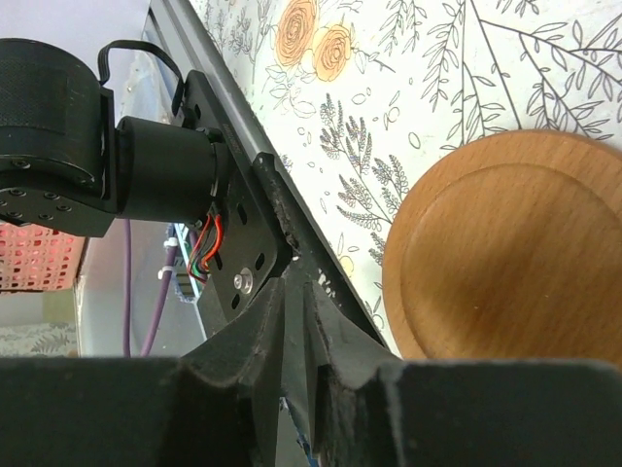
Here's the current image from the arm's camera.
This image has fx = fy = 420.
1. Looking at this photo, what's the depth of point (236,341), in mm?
88 mm, roughly.
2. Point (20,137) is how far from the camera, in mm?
178 mm, roughly.
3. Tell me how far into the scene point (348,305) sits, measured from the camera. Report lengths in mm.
Point (348,305) sits about 187 mm away.
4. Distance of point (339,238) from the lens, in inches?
The camera is 7.5 in from point (339,238).
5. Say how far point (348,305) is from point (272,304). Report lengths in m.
0.079 m
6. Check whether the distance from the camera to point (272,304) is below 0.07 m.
no
